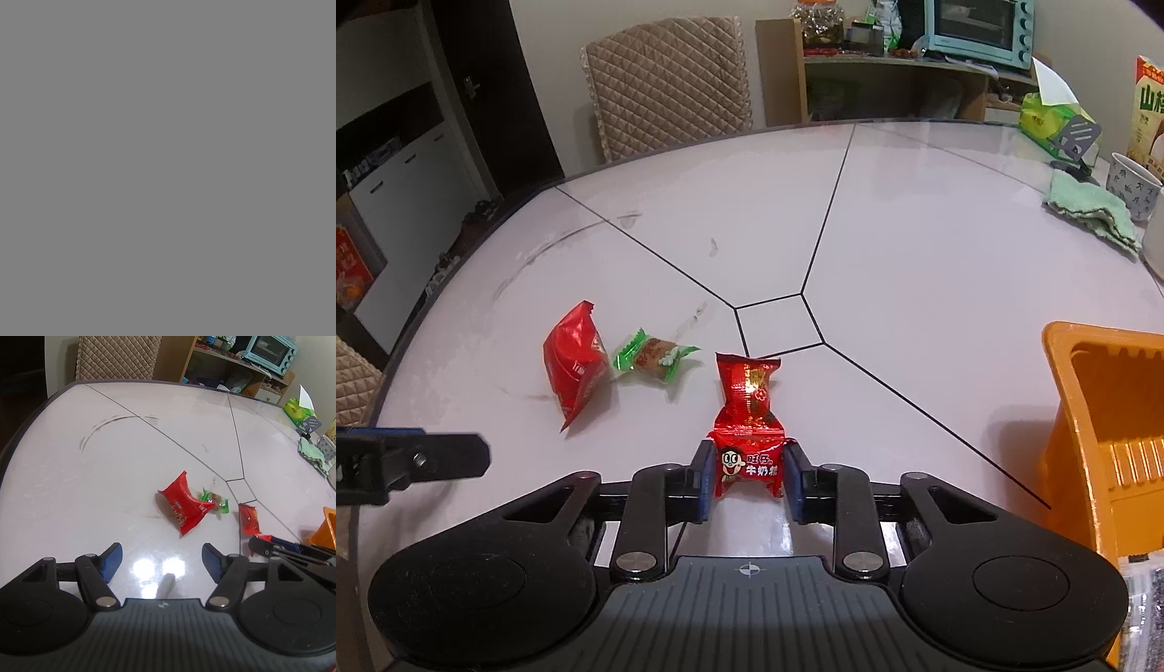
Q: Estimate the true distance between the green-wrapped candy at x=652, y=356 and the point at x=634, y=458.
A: Approx. 57 millimeters
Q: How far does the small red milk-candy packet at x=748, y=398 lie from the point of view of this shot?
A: Approx. 180 millimeters
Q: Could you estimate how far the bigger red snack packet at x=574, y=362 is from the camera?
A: Approx. 190 millimeters
